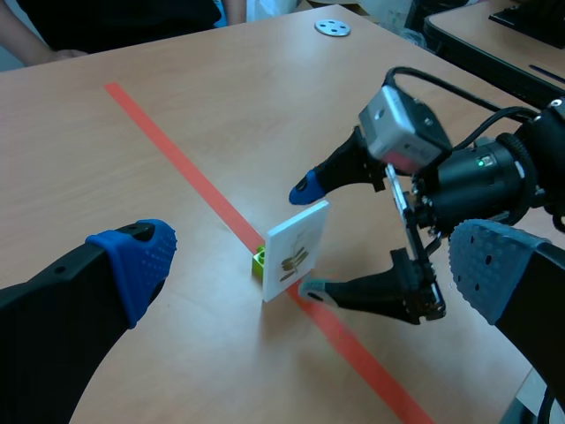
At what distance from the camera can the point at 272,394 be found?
265 mm

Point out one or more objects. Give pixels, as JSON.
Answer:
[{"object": "green holder", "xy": [261, 257]}]

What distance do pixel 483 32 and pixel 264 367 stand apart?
2.917 ft

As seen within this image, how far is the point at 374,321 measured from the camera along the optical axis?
0.31 m

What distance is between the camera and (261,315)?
30.4 cm

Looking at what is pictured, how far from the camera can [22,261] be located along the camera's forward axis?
0.31m

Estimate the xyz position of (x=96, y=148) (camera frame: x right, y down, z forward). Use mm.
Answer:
(-223, -84, 408)

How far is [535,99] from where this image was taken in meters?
0.68

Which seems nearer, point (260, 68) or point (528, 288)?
point (528, 288)

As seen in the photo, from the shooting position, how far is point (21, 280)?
0.975 ft

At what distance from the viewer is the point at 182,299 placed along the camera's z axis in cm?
30.5

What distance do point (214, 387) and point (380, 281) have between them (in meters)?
0.15

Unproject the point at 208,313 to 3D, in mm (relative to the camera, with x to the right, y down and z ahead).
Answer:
(-66, 81, 300)

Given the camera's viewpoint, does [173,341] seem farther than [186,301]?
No

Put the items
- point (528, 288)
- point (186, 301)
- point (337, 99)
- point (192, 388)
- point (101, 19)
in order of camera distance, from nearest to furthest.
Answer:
point (528, 288) < point (192, 388) < point (186, 301) < point (337, 99) < point (101, 19)

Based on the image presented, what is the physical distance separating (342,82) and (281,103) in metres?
0.13

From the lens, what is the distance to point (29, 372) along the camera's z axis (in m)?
0.06

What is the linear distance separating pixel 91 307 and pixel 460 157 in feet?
0.74
